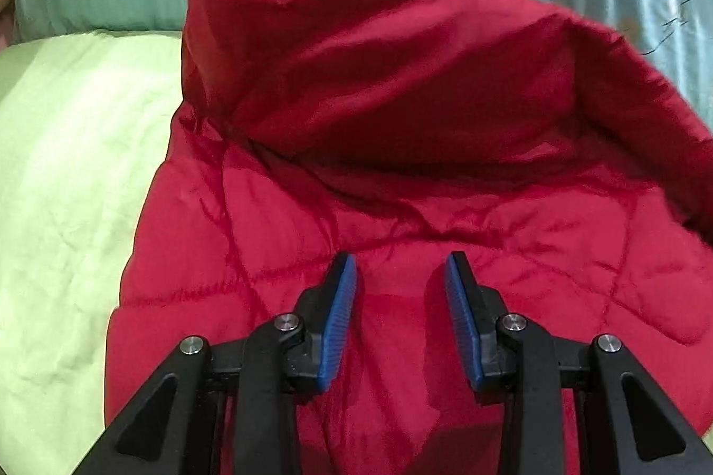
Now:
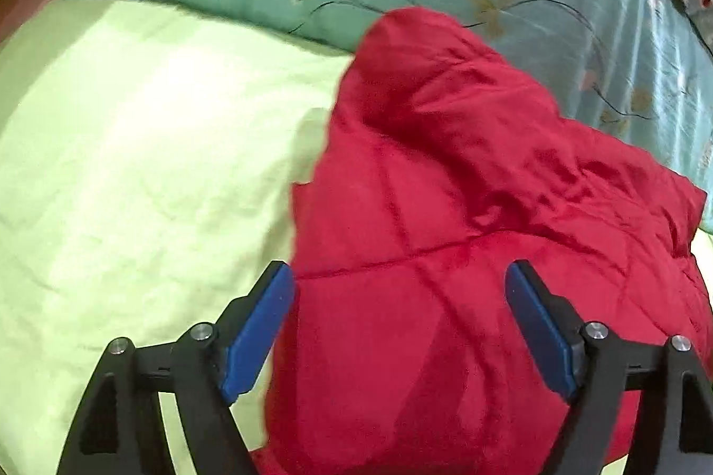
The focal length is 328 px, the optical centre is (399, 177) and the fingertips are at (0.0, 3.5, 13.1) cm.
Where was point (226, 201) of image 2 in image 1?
[117, 221]
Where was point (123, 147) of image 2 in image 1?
[39, 182]
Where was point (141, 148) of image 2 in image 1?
[52, 180]
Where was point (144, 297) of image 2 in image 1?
[57, 326]
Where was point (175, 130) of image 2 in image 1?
[79, 156]
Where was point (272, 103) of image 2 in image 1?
[167, 107]
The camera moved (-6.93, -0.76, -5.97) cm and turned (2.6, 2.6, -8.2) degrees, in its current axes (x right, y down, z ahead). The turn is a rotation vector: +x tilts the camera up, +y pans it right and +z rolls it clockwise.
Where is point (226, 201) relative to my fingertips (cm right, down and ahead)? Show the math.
Match in image 1: (117, 221)
Lens distortion: too large to triangulate
Estimated depth ≈ 19.7 cm
Right of the camera ≈ -11.6 cm
Down from the camera ≈ 1.6 cm
From the fingertips = (right, down, depth) - fingertips = (-11.6, 1.6, 19.7) - (0.0, 3.5, 13.1) = (-11.6, -1.9, 6.6) cm
Between the fingers? no
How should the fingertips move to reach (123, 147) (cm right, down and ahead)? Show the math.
Match in image 1: (39, 182)
Lens distortion: too large to triangulate
Estimated depth ≈ 17.4 cm
Right of the camera ≈ -20.1 cm
Down from the camera ≈ -2.1 cm
From the fingertips = (right, down, depth) - fingertips = (-20.1, -2.1, 17.4) - (0.0, 3.5, 13.1) = (-20.1, -5.6, 4.3) cm
Between the fingers? no
